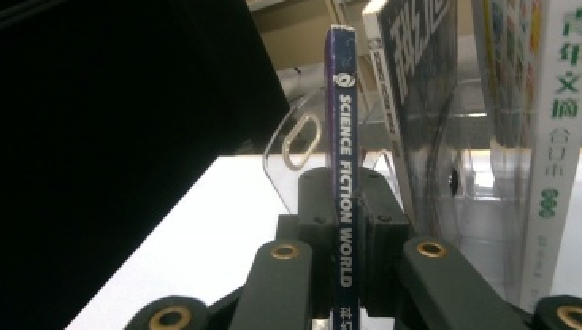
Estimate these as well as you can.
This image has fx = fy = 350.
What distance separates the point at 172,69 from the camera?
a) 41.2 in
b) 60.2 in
b

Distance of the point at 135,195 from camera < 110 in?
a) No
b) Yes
b

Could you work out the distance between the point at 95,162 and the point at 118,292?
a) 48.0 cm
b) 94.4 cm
b

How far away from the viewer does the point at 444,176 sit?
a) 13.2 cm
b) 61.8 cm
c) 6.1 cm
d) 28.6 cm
d

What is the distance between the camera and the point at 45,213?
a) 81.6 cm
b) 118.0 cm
b

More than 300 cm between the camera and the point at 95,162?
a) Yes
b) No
b

